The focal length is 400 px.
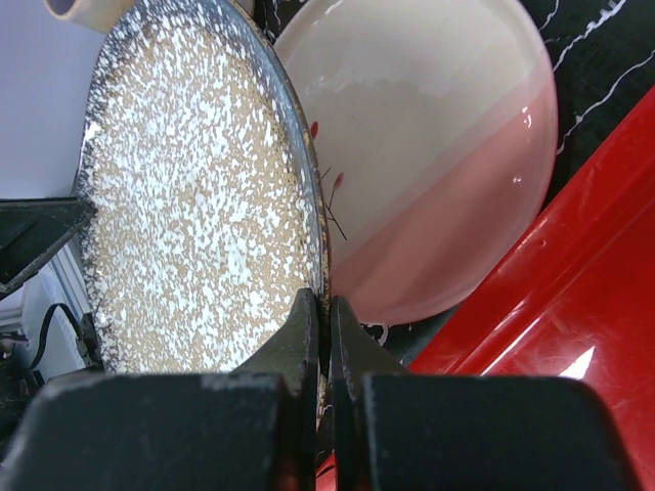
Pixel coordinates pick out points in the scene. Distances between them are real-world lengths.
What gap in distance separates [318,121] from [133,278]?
161mm

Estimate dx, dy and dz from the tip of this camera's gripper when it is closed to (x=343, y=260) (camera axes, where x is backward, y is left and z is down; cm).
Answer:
(-10.9, -0.9, -1.3)

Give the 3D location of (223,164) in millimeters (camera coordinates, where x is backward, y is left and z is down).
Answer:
(-187, 50, -40)

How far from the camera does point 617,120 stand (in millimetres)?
174

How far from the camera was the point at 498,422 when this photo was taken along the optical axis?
0.03 meters

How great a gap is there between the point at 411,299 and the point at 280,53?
0.19 metres

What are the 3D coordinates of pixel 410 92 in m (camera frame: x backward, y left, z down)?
(-0.220, -0.044, -0.087)

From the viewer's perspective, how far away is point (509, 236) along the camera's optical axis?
0.634ft

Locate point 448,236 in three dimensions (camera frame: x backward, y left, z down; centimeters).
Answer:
(-21.2, -6.2, -0.7)

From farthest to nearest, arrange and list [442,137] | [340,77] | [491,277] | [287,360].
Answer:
[340,77] > [442,137] > [491,277] > [287,360]

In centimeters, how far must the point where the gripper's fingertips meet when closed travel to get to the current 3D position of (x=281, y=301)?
2.5

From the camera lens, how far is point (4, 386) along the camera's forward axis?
16.56 inches

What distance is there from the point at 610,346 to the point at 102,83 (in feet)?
1.05

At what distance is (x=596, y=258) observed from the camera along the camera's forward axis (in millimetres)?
180

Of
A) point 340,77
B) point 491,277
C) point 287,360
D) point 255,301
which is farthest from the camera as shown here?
point 340,77

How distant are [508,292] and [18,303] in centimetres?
85.2

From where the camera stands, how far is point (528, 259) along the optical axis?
0.466 feet

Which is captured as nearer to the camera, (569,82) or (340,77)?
(569,82)

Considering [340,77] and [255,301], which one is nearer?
[255,301]

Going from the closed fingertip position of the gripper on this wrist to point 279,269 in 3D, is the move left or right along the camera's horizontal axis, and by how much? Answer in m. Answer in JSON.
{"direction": "left", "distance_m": 0.019}

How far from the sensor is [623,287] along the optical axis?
17.6cm

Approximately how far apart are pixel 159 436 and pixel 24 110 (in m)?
0.59

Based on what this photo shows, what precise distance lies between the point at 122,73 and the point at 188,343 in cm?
16.4

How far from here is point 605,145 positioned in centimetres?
11.8

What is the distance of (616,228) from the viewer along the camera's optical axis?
17.4 cm

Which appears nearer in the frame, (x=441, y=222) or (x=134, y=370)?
(x=441, y=222)

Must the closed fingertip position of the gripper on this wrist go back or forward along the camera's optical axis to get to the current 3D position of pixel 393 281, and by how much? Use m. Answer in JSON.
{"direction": "forward", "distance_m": 0.083}
